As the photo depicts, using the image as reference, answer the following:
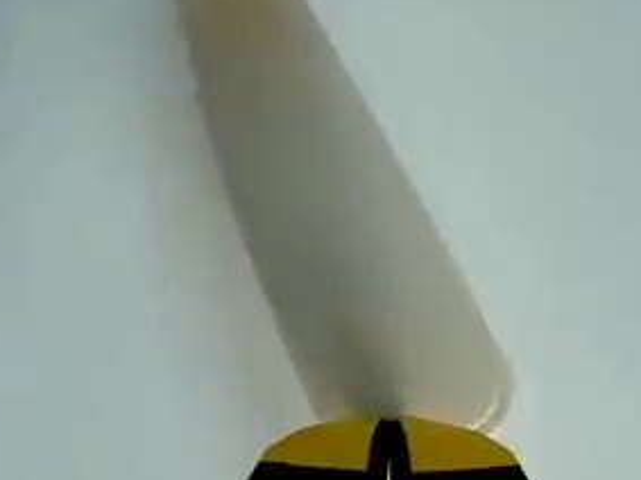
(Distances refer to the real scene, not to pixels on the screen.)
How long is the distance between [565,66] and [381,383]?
0.503 ft

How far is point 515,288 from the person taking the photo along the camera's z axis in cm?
15.6

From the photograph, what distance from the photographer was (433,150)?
17.8cm

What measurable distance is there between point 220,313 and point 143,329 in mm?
34

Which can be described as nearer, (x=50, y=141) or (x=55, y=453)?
(x=55, y=453)

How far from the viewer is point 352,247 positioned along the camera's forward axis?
17.3cm

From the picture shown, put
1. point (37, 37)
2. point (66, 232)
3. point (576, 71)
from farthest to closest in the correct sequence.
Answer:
point (37, 37) → point (66, 232) → point (576, 71)

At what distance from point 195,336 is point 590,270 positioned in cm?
14.6

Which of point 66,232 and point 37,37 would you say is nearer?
point 66,232

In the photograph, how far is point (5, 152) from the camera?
0.744 ft

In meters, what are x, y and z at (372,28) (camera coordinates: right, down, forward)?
(0.022, -0.097, 0.203)

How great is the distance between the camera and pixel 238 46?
21.3 centimetres

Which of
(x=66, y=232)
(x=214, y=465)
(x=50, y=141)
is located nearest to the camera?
(x=214, y=465)

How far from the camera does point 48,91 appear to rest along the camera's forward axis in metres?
0.234

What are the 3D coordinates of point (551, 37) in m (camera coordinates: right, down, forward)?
(0.104, -0.093, 0.185)

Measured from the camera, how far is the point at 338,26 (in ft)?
0.680

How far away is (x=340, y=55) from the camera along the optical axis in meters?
0.201

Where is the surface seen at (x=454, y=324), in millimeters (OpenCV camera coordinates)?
(45, 30, 157)

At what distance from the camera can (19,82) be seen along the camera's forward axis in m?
0.245

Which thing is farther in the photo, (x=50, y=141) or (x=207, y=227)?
(x=50, y=141)

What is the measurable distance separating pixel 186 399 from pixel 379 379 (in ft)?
0.233

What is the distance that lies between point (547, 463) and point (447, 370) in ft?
0.159

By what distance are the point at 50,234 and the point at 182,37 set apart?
0.118 meters
